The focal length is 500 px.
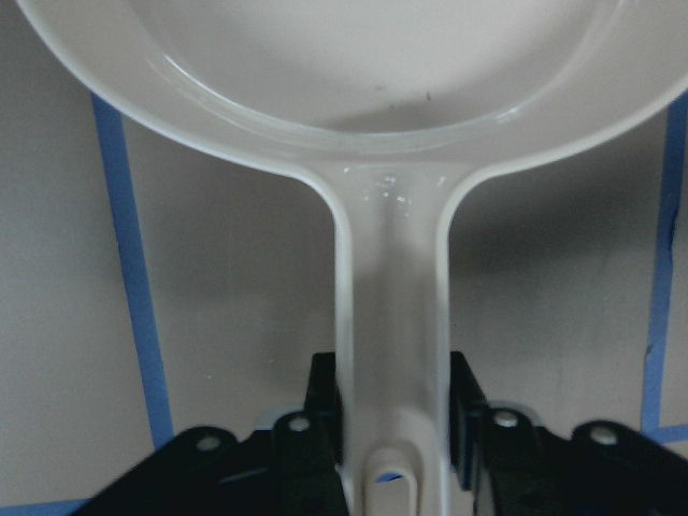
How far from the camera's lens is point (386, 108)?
18.5 cm

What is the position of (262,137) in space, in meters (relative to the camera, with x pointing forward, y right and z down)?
(0.167, -0.030, -0.040)

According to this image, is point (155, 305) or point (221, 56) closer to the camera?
point (221, 56)

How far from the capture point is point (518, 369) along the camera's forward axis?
239mm

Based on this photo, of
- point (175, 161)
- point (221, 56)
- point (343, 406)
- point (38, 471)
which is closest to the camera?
point (343, 406)

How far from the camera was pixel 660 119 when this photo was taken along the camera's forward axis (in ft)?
0.72

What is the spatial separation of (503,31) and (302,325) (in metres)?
0.14

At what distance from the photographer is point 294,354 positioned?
0.744 ft

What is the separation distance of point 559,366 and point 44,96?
0.825ft

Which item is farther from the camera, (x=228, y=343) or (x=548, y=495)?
(x=228, y=343)

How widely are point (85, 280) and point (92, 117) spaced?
0.07m

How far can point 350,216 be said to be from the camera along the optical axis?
0.460 feet

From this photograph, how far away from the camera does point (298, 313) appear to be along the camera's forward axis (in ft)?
0.73

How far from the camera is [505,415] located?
0.360 feet

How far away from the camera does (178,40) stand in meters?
0.17

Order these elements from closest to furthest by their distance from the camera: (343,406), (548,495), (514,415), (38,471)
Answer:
(548,495), (514,415), (343,406), (38,471)

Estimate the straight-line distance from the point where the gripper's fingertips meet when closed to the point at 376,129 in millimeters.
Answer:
89

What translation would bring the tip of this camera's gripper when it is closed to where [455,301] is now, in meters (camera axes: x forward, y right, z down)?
(0.069, 0.035, -0.018)

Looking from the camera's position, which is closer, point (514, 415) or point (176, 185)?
point (514, 415)

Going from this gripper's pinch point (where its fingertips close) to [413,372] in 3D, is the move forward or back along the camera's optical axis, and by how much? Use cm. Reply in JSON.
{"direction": "back", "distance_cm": 2.0}

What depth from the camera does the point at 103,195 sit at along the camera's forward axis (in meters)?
0.20

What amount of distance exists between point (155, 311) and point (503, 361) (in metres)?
0.16

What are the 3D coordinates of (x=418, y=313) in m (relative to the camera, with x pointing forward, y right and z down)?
(0.140, 0.018, 0.016)

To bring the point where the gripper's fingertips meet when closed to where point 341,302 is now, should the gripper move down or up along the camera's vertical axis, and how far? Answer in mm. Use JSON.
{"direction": "up", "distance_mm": 26}

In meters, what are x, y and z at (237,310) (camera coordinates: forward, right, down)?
(0.220, -0.051, 0.023)

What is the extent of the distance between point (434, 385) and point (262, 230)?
0.11 metres

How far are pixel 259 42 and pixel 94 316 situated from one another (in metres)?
0.13
